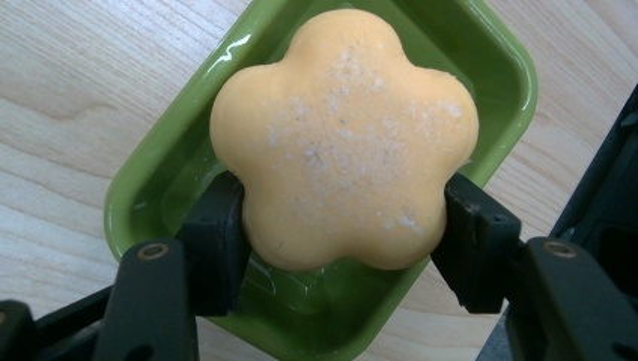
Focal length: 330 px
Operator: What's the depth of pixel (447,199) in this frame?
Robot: Somewhere near 8.4 cm.
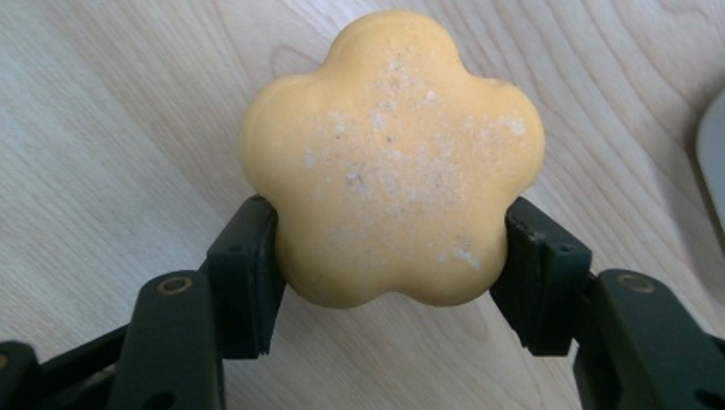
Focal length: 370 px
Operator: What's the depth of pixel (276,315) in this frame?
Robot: Somewhere near 8.4 cm.
